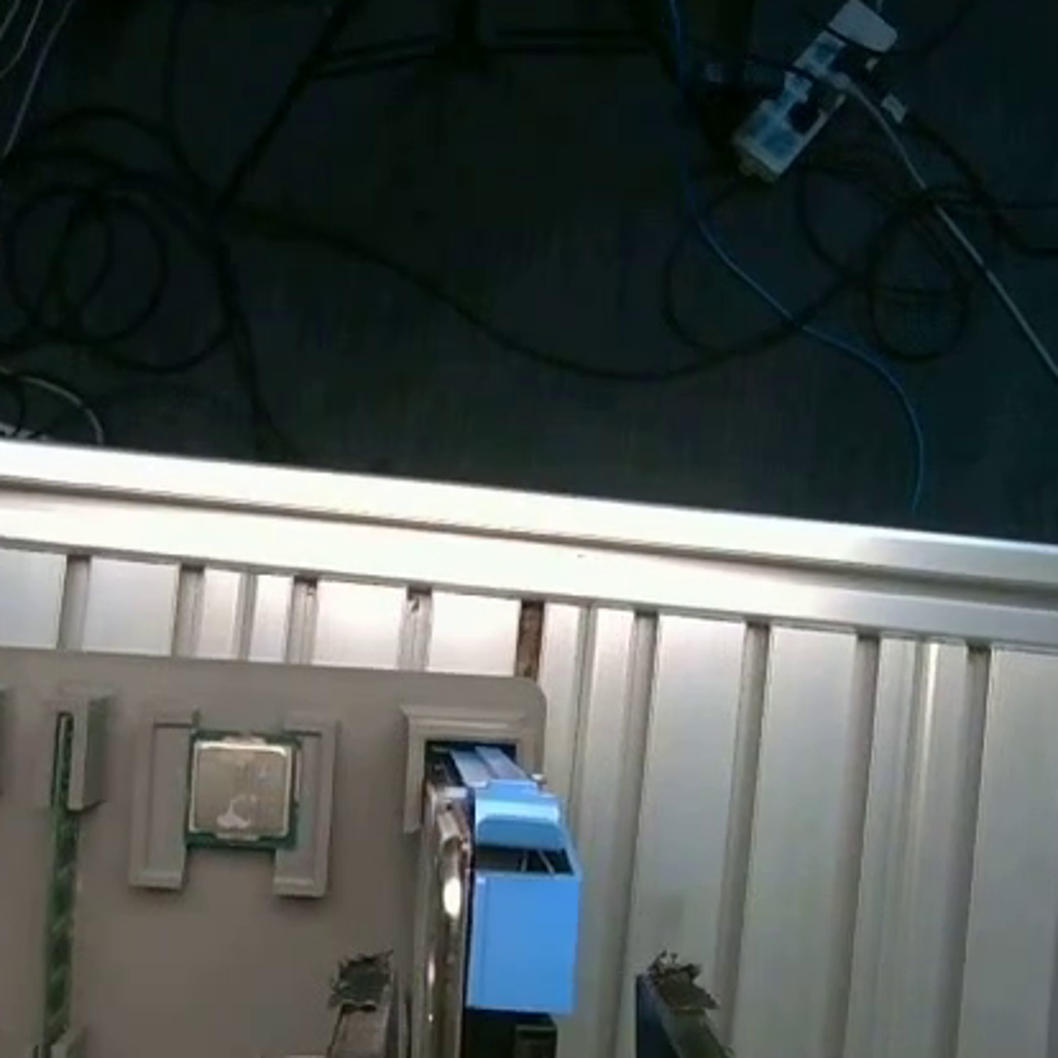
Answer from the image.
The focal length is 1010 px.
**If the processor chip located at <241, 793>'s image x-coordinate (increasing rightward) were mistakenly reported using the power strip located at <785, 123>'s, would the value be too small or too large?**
too large

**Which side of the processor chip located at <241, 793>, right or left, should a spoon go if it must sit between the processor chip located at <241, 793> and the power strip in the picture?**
right

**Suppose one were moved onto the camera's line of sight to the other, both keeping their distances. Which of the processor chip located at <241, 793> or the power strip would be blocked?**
the power strip

